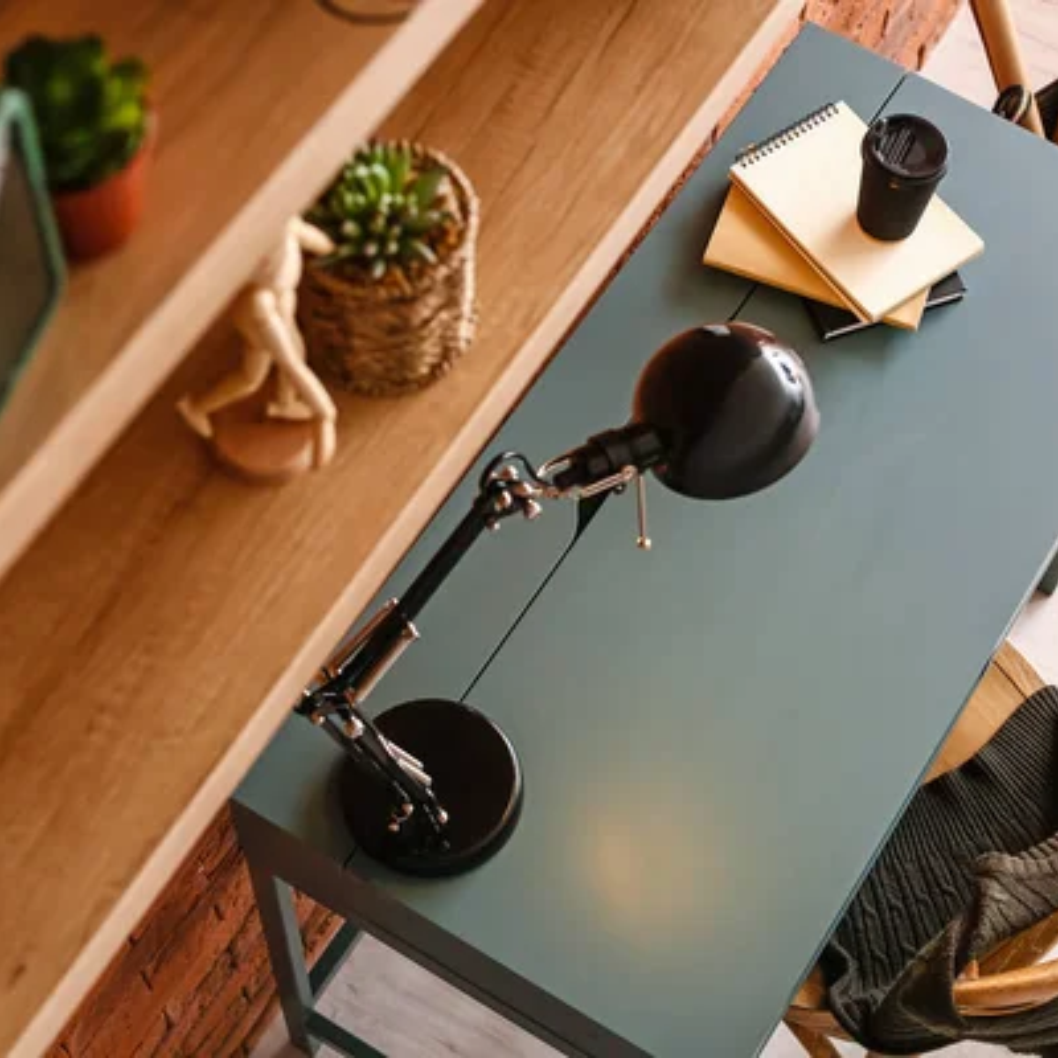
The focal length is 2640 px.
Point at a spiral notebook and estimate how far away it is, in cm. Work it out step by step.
Position in the image: (829, 215)
Edge pixels: (763, 141), (932, 284)
Size in the image = sqrt((932 - 763)**2 + (284 - 141)**2) = 221 px
Actual size ~ 20.6 cm
Distance from the camera = focal length * actual size / size in the image = 2640 * 20.6 / 221 = 246.1 cm
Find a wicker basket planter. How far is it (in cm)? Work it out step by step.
Position in the image: (395, 313)
Edge pixels: (326, 379), (480, 223)
Size in the image = sqrt((480 - 326)**2 + (379 - 223)**2) = 219 px
Actual size ~ 13.4 cm
Distance from the camera = focal length * actual size / size in the image = 2640 * 13.4 / 219 = 161.5 cm
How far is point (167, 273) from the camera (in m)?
1.305
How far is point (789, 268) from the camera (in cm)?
243.7
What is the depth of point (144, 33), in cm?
135.3
